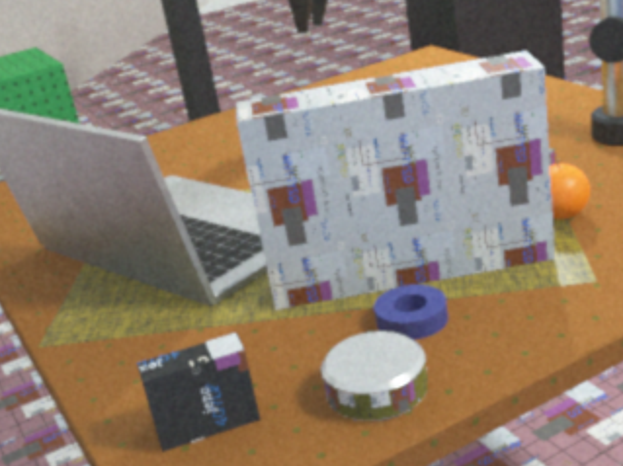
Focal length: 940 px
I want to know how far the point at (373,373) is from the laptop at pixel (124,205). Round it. 34 centimeters
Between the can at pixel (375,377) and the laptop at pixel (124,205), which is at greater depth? the laptop
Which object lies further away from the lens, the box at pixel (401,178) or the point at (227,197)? the point at (227,197)
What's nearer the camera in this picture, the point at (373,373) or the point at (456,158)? the point at (373,373)
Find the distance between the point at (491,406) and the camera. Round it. 74 centimeters
